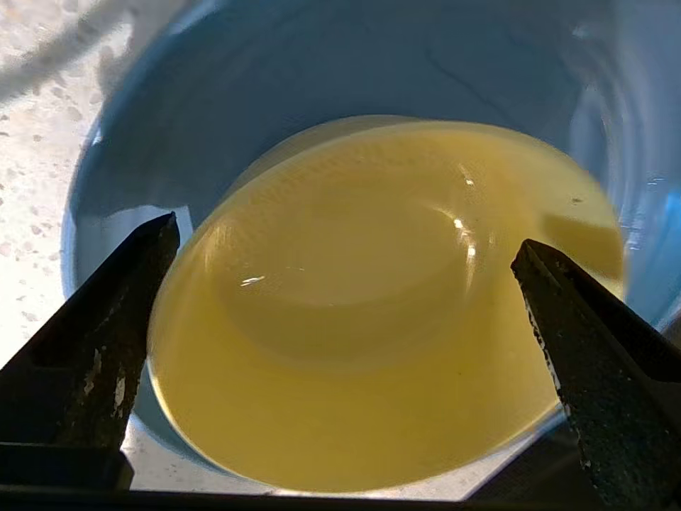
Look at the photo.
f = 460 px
the camera and the surface at (x=495, y=114) less than 0.09 metres apart? No
How much distance separates the camera from the surface at (x=423, y=321) in m? No need to be exact. Digits only. 0.16
Estimate depth: the surface at (x=399, y=416). Measure in m. No need to be exact. Digits only. 0.15
